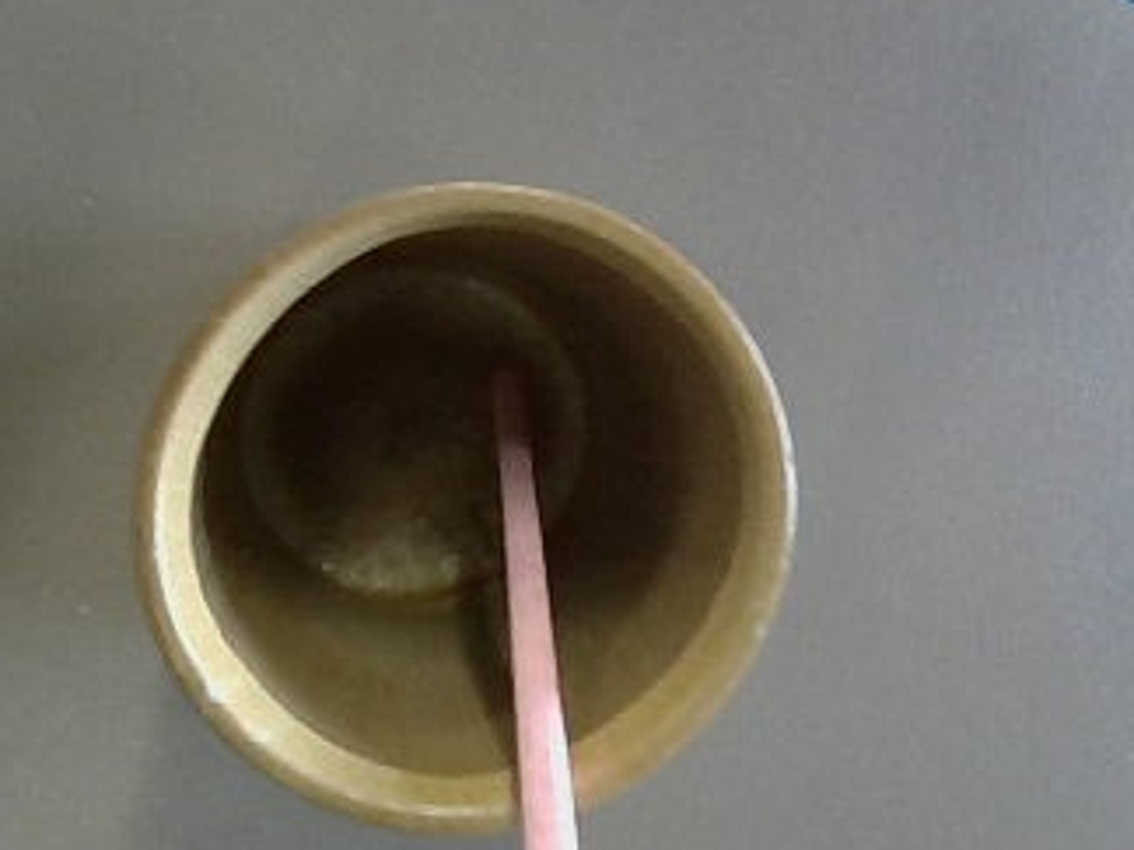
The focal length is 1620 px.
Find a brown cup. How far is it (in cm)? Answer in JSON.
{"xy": [320, 547], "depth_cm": 30.0}
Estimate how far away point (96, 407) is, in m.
0.330
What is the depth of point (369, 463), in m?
0.302
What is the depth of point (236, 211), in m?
0.328
